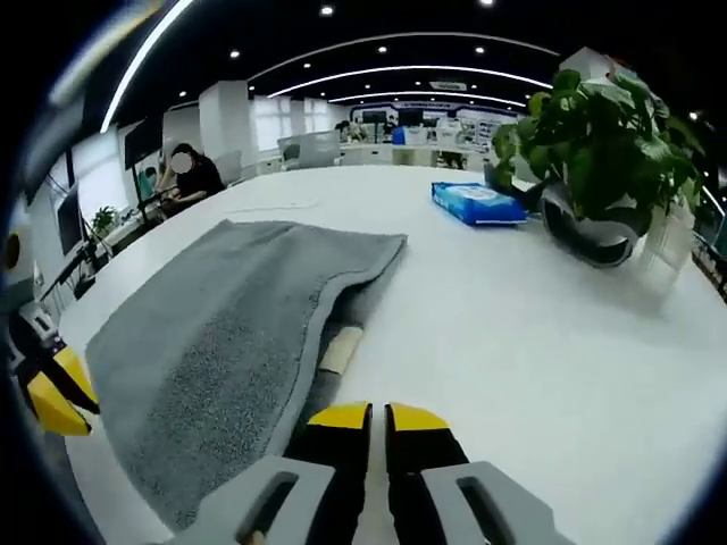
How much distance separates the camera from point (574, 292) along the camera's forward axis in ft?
0.619

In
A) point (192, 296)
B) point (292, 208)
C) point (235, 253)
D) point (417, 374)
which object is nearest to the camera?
point (417, 374)

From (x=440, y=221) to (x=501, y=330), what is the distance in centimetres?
22.0

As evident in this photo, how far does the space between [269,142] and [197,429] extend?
578.0 cm

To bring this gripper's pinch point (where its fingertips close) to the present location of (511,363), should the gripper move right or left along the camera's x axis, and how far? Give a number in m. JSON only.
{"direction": "right", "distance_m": 0.079}

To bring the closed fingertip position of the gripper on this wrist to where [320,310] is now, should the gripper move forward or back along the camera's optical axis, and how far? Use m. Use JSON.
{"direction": "forward", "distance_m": 0.051}

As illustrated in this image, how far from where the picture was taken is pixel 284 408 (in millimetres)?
119

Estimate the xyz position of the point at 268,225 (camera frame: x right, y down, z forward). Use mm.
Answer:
(-164, -104, 336)

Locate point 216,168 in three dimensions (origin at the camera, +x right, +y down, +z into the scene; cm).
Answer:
(-144.1, -113.1, 162.3)

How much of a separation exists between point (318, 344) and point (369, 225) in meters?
0.223

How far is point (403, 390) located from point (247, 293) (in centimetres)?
17.1

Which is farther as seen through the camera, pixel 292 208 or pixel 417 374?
pixel 292 208

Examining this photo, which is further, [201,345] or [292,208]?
[292,208]

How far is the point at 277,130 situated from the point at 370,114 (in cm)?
220.6

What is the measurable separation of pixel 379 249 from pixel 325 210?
0.648 feet

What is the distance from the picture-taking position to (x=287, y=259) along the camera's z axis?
0.861 feet

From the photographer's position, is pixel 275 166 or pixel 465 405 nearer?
pixel 465 405

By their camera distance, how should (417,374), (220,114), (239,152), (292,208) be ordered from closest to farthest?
(417,374) → (292,208) → (239,152) → (220,114)

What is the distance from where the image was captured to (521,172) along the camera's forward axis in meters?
1.382

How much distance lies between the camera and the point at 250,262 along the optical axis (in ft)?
0.835

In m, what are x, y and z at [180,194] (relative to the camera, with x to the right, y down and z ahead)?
(-1.779, -0.896, 1.522)

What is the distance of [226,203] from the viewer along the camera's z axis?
61.0 cm

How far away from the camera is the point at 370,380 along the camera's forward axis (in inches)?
5.38

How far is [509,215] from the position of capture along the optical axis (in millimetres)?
310

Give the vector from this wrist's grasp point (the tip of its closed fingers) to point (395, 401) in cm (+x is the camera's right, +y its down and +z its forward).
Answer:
(0.1, 0.6, -0.3)

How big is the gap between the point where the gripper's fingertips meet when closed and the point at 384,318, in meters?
0.063

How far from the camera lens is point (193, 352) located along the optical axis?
0.144 metres
